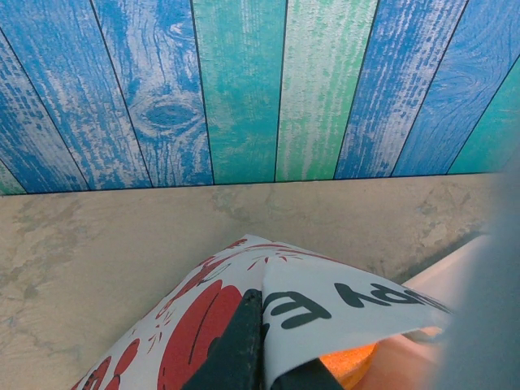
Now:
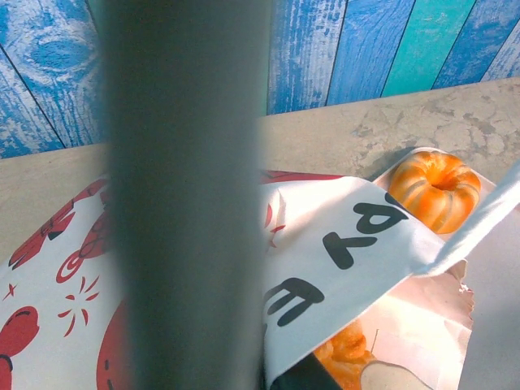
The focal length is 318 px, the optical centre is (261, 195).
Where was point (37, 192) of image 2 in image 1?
[128, 225]
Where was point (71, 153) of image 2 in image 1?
[158, 193]
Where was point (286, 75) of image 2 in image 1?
[358, 146]
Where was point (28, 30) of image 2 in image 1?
[149, 96]
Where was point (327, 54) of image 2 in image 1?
[400, 133]
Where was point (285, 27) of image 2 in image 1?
[365, 108]
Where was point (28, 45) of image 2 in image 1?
[146, 107]
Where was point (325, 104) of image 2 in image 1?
[390, 174]
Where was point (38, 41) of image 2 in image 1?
[155, 105]
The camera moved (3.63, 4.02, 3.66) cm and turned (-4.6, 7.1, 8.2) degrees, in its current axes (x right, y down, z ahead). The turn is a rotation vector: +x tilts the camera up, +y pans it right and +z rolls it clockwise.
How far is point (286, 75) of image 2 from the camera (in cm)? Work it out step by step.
Match in image 1: (358, 146)
Lens distortion: small
Corrected for the turn = (358, 146) rotated by (4.6, -7.1, -8.2) degrees = (308, 111)
Shift in y = 111 - 75 = 36 px
Pixels from centre = 111 - 195 = -84 px
Depth = (focal length * move down - pixels from centre * move ahead) / shift = (318 * 4.02 - (-84) * 3.66) / 36 = (1278.36 - (-307.44)) / 36 = 1585.8 / 36 = 44.0 cm
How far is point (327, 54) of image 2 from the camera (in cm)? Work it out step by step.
Match in image 1: (400, 133)
Lens distortion: small
Corrected for the turn = (400, 133) rotated by (4.6, -7.1, -8.2) degrees = (346, 93)
Shift in y = 93 - 54 = 39 px
Pixels from centre = 93 - 195 = -102 px
Depth = (focal length * move down - pixels from centre * move ahead) / shift = (318 * 4.02 - (-102) * 3.66) / 39 = (1278.36 - (-373.32)) / 39 = 1651.68 / 39 = 42.4 cm
